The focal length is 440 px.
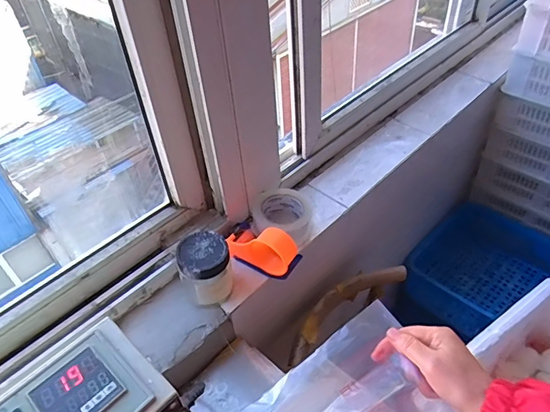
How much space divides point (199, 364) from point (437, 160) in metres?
1.111

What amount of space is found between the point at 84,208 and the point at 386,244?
1142 millimetres

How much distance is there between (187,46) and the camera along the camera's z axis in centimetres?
61.6

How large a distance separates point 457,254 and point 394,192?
1.003 ft

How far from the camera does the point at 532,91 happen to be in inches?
48.06

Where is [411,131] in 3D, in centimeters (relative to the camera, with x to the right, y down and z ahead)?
(34.3, -18.8, 110.1)

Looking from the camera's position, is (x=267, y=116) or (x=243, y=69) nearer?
(x=243, y=69)

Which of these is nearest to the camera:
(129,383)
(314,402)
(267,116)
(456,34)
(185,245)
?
(129,383)

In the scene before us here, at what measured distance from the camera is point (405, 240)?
1.585 metres

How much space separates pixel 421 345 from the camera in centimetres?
45.3

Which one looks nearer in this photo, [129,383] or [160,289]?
[129,383]

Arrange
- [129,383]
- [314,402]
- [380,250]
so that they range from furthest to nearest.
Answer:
1. [380,250]
2. [314,402]
3. [129,383]

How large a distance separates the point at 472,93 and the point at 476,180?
36.6 cm

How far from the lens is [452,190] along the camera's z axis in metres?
1.524

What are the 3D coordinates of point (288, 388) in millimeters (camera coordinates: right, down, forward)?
(14, 192, 463)

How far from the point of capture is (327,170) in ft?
3.285

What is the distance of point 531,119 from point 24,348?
53.35 inches

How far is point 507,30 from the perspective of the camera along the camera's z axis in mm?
1490

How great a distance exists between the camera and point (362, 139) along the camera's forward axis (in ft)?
3.571

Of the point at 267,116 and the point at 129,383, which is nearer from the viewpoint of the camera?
the point at 129,383

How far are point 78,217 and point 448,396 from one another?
568 mm

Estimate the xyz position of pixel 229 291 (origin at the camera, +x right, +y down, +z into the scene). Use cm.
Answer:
(-7.9, 14.7, 75.3)

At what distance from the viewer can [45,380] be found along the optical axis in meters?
0.447
